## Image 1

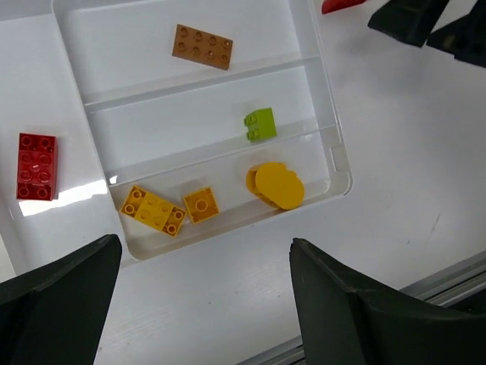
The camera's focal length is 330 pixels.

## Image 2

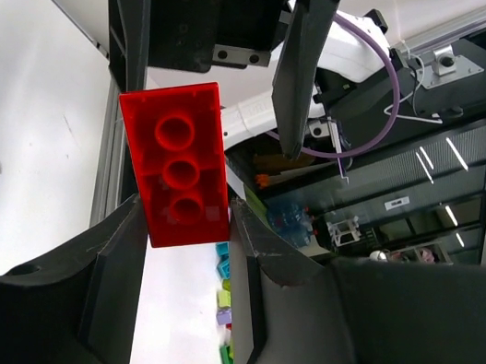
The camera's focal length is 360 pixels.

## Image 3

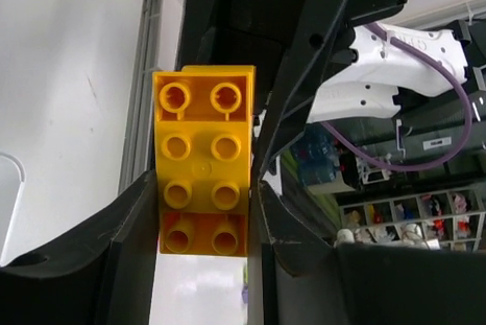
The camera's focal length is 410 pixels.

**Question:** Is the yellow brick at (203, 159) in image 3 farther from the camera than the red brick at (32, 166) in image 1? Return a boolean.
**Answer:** false

